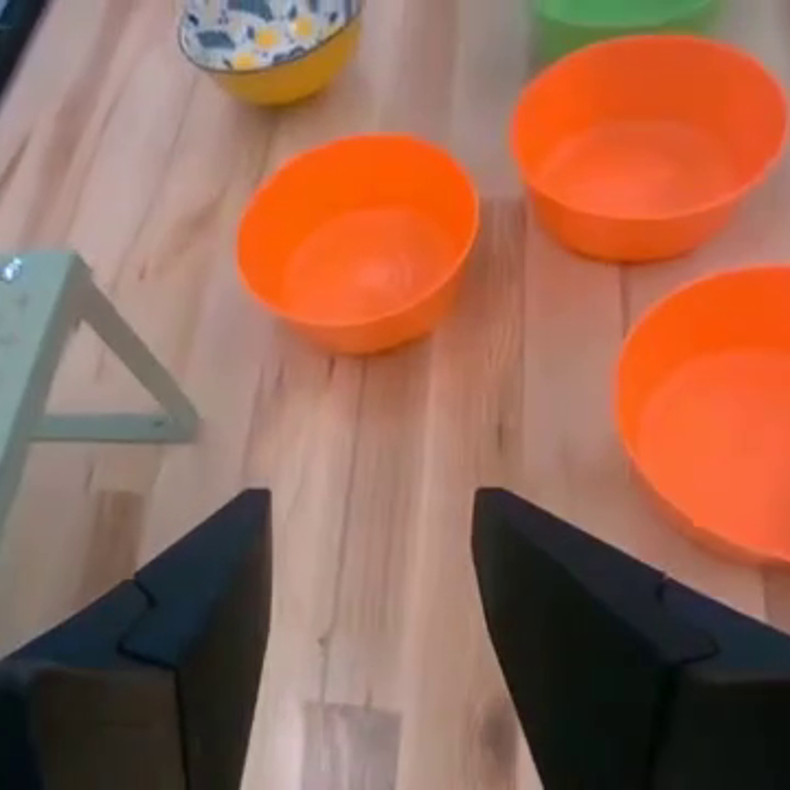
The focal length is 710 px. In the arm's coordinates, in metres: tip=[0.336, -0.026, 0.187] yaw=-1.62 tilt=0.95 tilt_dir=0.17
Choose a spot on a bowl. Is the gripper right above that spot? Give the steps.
Bowl: at (358, 227)
Spot straight below the gripper: (492, 720)
Error right in the image ~ -0.037 m
Error up in the image ~ 0.251 m
Image right, in the arm's axes = (cos(yaw), sin(yaw)) = (cos(-1.62), sin(-1.62)) = (-0.049, -0.999)
Image up, in the arm's axes = (-sin(yaw), cos(yaw)) = (0.999, -0.049)
Move = error right * image right + error up * image up = -0.037 * (-0.049, -0.999) + 0.251 * (0.999, -0.049) = (0.253, 0.025) m
Target = tip + move = (0.336, -0.026) + (0.253, 0.025) = (0.589, -0.001) m
Distance to move = sqrt(0.253**2 + 0.025**2) = 0.254 m
Lined up (within 0.02 m)? 0.254 >= 0.02, so no
